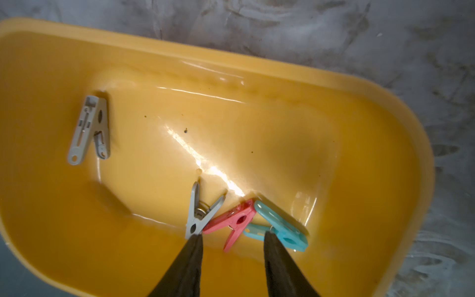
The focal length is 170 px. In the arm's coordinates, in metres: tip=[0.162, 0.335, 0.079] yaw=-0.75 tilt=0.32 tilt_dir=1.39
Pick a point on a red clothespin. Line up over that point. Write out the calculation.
Red clothespin: at (232, 218)
Where the gripper would land: (246, 193)
Gap right in the image: about -0.011 m
Gap up in the image: about -0.018 m
Image right, in the arm's axes = (cos(yaw), sin(yaw)) = (cos(-0.75), sin(-0.75)) = (0.732, -0.682)
Image up, in the arm's axes = (-sin(yaw), cos(yaw)) = (0.682, 0.732)
Move = gap right * image right + gap up * image up = -0.011 * (0.732, -0.682) + (-0.018) * (0.682, 0.732) = (-0.020, -0.006) m
Goal = tip + move = (0.162, 0.335) + (-0.020, -0.006) = (0.142, 0.329) m
Distance to move = sqrt((-0.020)^2 + (-0.006)^2) = 0.021 m
Lined up before moving (within 0.02 m)? 0.021 >= 0.02, so no
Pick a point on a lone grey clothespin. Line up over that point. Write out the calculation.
Lone grey clothespin: at (88, 130)
Where the gripper would land: (246, 193)
Gap right in the image: about -0.130 m
Gap up in the image: about 0.053 m
Image right, in the arm's axes = (cos(yaw), sin(yaw)) = (cos(-0.75), sin(-0.75)) = (0.732, -0.682)
Image up, in the arm's axes = (-sin(yaw), cos(yaw)) = (0.682, 0.732)
Move = gap right * image right + gap up * image up = -0.130 * (0.732, -0.682) + 0.053 * (0.682, 0.732) = (-0.059, 0.127) m
Goal = tip + move = (0.162, 0.335) + (-0.059, 0.127) = (0.103, 0.462) m
Distance to move = sqrt((-0.059)^2 + 0.127^2) = 0.140 m
Lined up before moving (within 0.02 m)? 0.140 >= 0.02, so no
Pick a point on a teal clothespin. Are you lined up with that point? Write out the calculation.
Teal clothespin: at (282, 229)
Where the gripper would land: (246, 193)
Gap right in the image: about 0.032 m
Gap up in the image: about -0.023 m
Image right, in the arm's axes = (cos(yaw), sin(yaw)) = (cos(-0.75), sin(-0.75)) = (0.732, -0.682)
Image up, in the arm's axes = (-sin(yaw), cos(yaw)) = (0.682, 0.732)
Move = gap right * image right + gap up * image up = 0.032 * (0.732, -0.682) + (-0.023) * (0.682, 0.732) = (0.008, -0.039) m
Goal = tip + move = (0.162, 0.335) + (0.008, -0.039) = (0.170, 0.296) m
Distance to move = sqrt(0.008^2 + (-0.039)^2) = 0.040 m
Lined up (within 0.02 m)? 0.040 >= 0.02, so no
